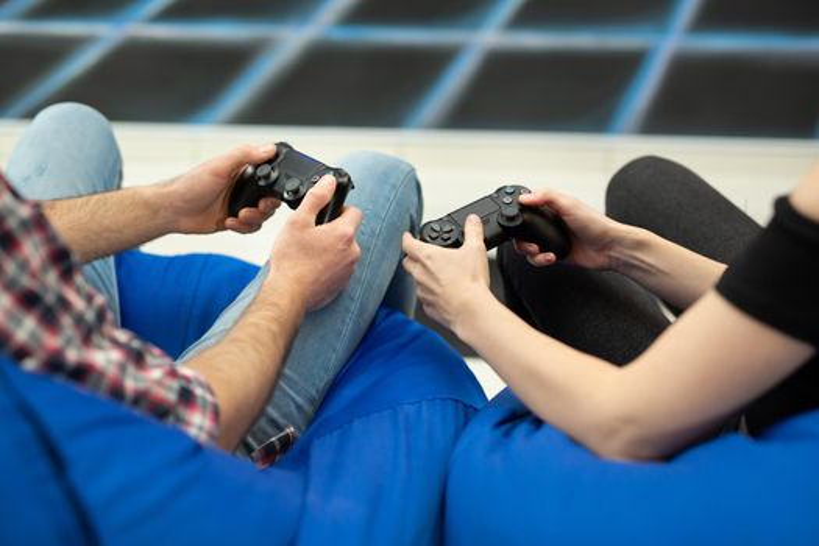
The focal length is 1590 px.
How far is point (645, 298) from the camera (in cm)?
174.8
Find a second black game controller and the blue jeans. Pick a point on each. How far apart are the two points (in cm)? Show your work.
Second black game controller: at (503, 223), depth ≈ 164.8 cm
Blue jeans: at (323, 331), depth ≈ 165.6 cm
Difference in the image plane ≈ 21.7 cm
Depth difference = 165.6 - 164.8 = 0.8 cm
Distance = √(difference in the image plane² + depth difference²) = √(21.7² + 0.8²) = 21.7 cm
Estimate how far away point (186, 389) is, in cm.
134.7
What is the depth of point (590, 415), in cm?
139.0
